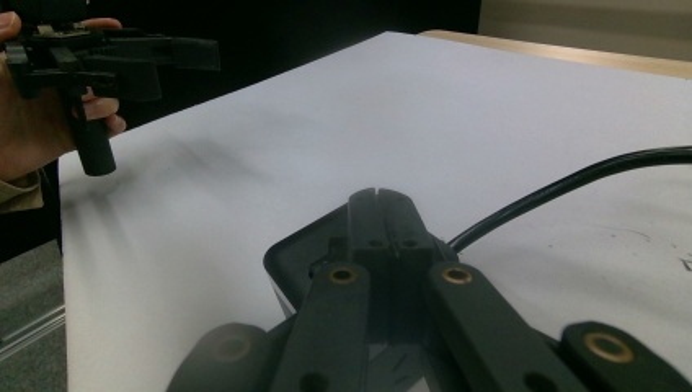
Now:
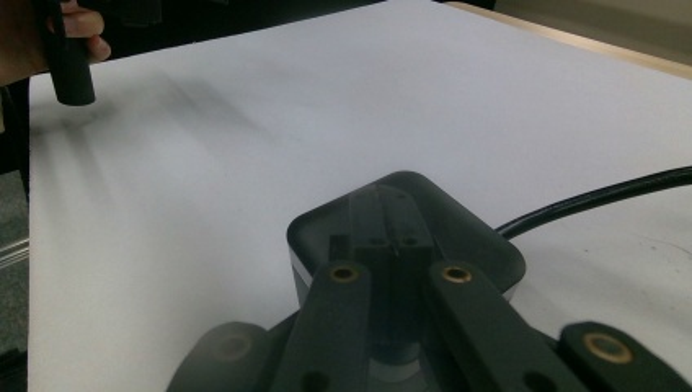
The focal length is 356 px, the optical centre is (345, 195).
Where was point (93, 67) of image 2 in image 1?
[112, 140]
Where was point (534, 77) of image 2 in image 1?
[503, 91]
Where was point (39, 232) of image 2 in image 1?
[72, 289]
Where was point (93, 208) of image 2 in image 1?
[119, 263]
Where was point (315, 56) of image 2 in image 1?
[304, 102]
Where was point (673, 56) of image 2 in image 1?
[667, 42]
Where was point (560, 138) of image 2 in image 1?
[527, 145]
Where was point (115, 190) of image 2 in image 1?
[136, 245]
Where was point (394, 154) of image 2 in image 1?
[375, 181]
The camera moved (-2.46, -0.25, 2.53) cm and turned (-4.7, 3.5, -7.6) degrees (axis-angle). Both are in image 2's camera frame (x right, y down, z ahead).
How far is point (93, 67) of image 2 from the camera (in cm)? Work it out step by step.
Match in image 1: (112, 140)
Lens distortion: small
With the camera's turn undone = (112, 140) rotated by (4.7, -3.5, 7.6) degrees = (87, 73)
Shift in x = 87 - 93 = -6 px, too small to triangulate
Estimated depth: about 37.0 cm
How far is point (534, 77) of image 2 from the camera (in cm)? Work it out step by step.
Match in image 1: (503, 91)
Lens distortion: small
With the camera's turn undone = (503, 91) rotated by (4.7, -3.5, 7.6) degrees = (495, 82)
Shift in x = 495 - 534 = -39 px
Pixels from centre = 495 - 345 = 150 px
Depth = (focal length * move right - pixels from centre * move ahead) / shift = (356 * (-2.46) - 150 * 2.53) / (-39) = (-875.76 - 379.5) / (-39) = -1255.26 / (-39) = 32.2 cm
